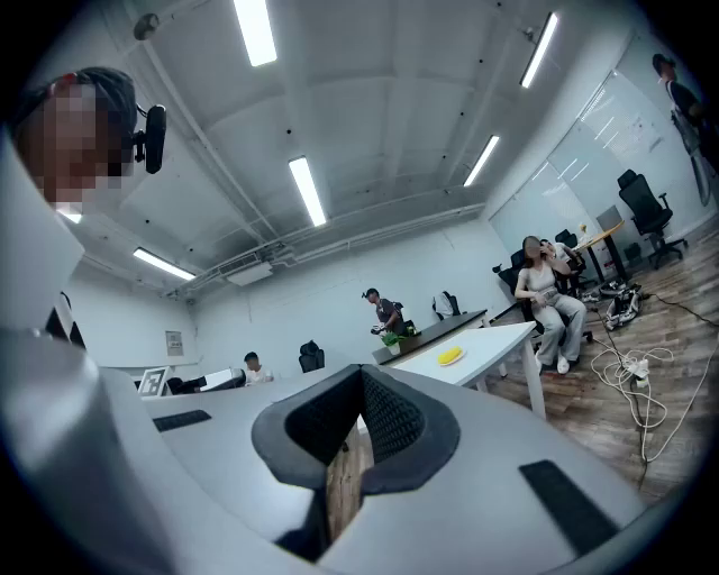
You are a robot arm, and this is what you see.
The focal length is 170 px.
> Of the two, the spot at 453,226 and the spot at 362,140, which is closest to the camera?
the spot at 362,140
> What is the Euclidean distance between the spot at 453,226 and the spot at 436,136? (in centimeters)
231 cm
> how far away is the spot at 283,220 from the spot at 362,140
(in centimeters)
218 cm
> Find the depth of the spot at 434,294. (in centimeters)
360 cm
> Quick one: depth of the spot at 215,282? (in centimeters)
374 cm
